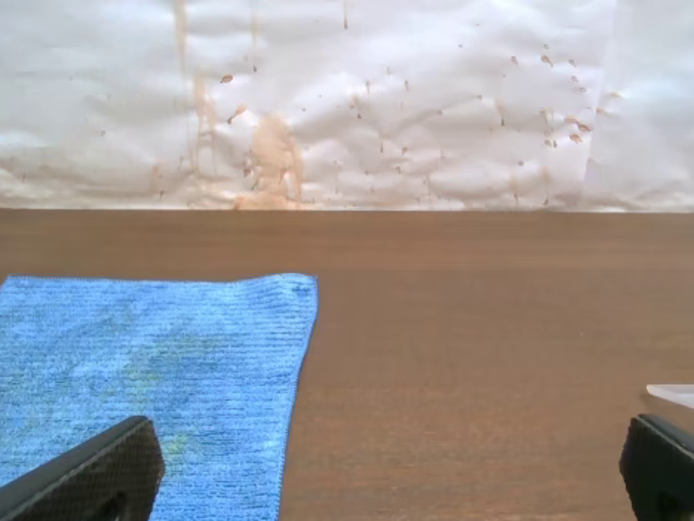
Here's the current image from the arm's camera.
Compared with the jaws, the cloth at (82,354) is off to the left.
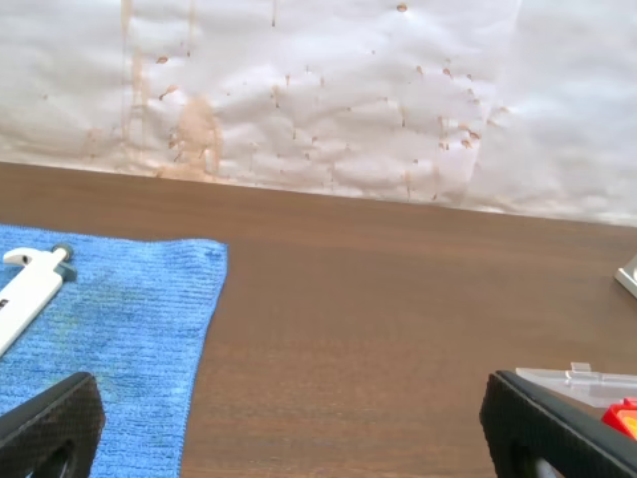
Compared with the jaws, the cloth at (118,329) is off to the left.
